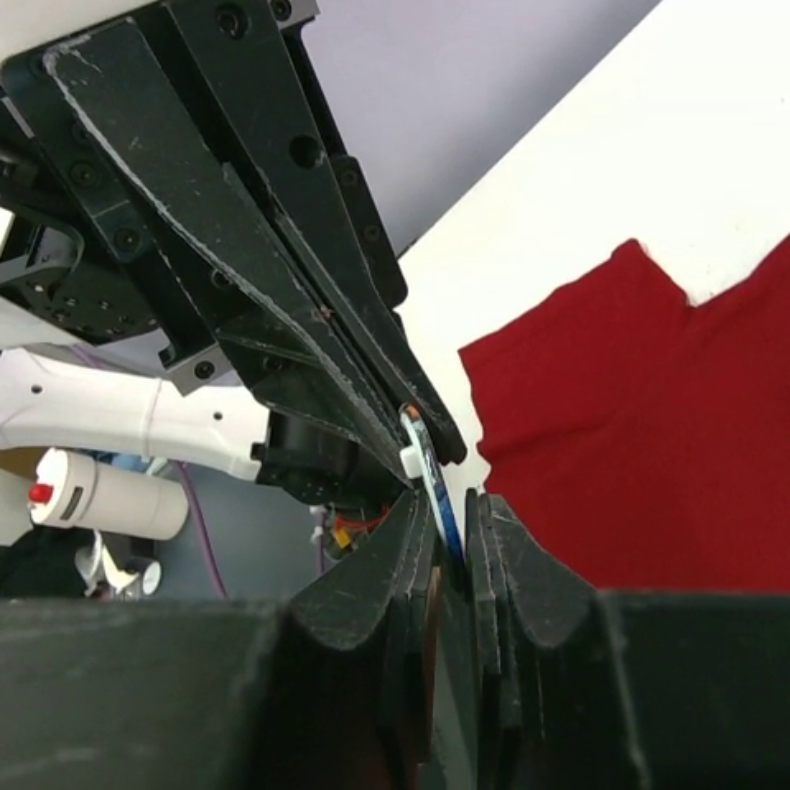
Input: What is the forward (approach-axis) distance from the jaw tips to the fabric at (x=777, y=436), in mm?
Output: Approximately 152 millimeters.
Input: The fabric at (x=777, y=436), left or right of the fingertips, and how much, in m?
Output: Around 0.199 meters to the right.
